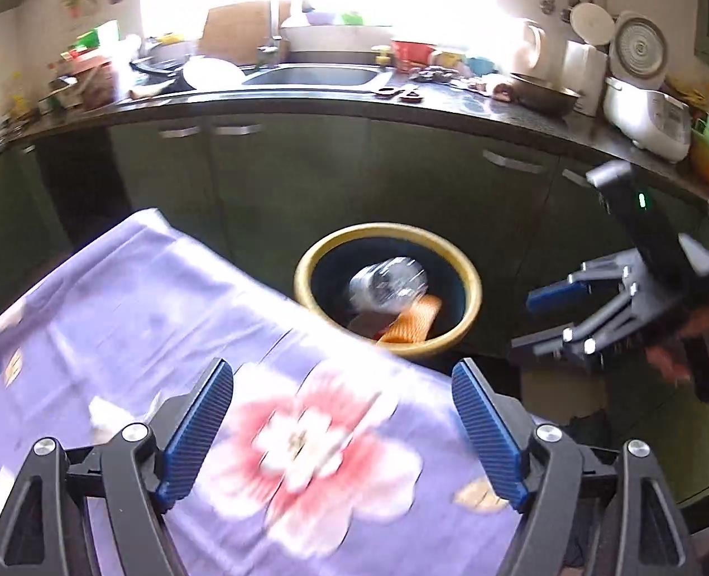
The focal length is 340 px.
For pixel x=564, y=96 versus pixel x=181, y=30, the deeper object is pixel x=181, y=30.
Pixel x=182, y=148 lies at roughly 77.4cm from the camera.
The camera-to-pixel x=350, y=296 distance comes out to 42.5cm.
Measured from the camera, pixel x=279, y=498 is 20.0cm away.
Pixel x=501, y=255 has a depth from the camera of 78.6cm.
